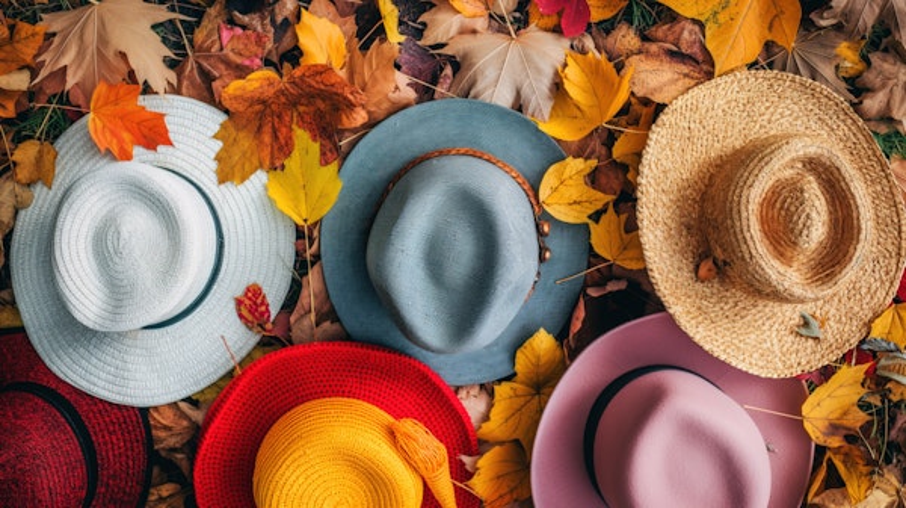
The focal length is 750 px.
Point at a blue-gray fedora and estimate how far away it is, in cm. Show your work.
Pixel: (450, 238)
Edges: (435, 102), (468, 383)
Size in pixels = sqrt((468 - 435)**2 + (383 - 102)**2) = 283 px
Actual size ~ 34.2 cm
Depth = focal length * actual size / size in pixels = 750 * 34.2 / 283 = 90.6 cm
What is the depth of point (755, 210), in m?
0.868
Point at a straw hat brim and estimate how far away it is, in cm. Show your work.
Pixel: (186, 337)
Edges: (83, 389), (225, 117)
Size in pixels = sqrt((225 - 83)**2 + (389 - 117)**2) = 307 px
Actual size ~ 39.4 cm
Depth = focal length * actual size / size in pixels = 750 * 39.4 / 307 = 96.3 cm
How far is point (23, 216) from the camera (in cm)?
96.5
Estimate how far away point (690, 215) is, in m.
0.950
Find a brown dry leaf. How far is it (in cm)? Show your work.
Pixel: (509, 68)
Edges: (441, 52), (556, 73)
Size in pixels = sqrt((556 - 441)**2 + (73 - 52)**2) = 117 px
Actual size ~ 15.3 cm
Depth = focal length * actual size / size in pixels = 750 * 15.3 / 117 = 98.1 cm
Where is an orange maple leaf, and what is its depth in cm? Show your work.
Pixel: (287, 111)
Edges: (215, 135), (361, 92)
Size in pixels = sqrt((361 - 215)**2 + (135 - 92)**2) = 152 px
Actual size ~ 19.8 cm
Depth = focal length * actual size / size in pixels = 750 * 19.8 / 152 = 97.7 cm
